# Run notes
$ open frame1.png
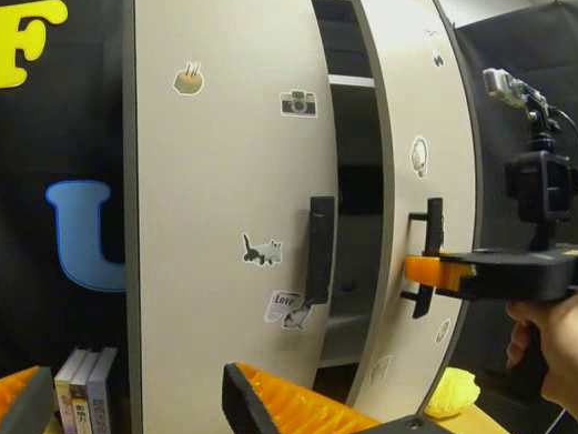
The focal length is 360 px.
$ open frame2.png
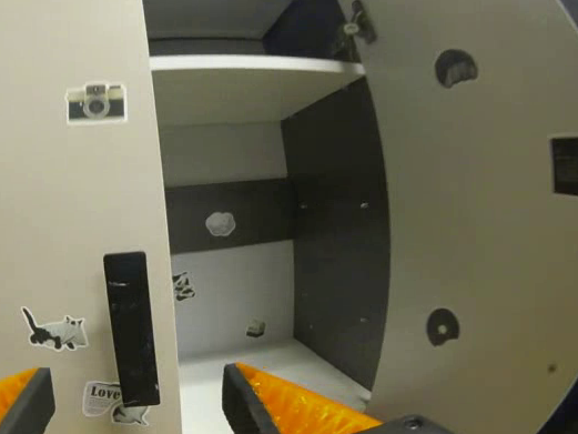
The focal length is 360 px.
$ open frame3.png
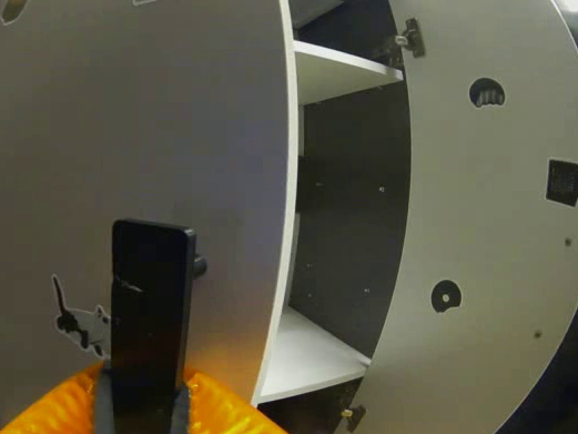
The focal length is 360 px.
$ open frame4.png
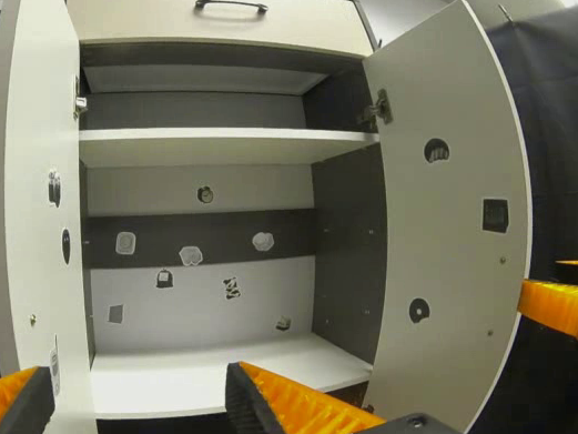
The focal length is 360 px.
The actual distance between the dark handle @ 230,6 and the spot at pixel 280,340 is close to 7.2 inches.
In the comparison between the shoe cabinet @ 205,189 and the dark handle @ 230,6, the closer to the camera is the dark handle.
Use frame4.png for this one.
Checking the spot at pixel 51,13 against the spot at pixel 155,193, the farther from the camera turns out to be the spot at pixel 155,193.
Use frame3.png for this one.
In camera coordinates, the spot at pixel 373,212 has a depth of 4.7 inches.
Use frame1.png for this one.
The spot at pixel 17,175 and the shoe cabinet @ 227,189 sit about 24.2 inches from each other.
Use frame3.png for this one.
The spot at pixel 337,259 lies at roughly 5.4 inches from the camera.
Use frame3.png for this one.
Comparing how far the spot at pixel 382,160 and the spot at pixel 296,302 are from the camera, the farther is the spot at pixel 296,302.
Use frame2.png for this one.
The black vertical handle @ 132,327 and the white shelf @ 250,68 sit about 11.7 inches from each other.
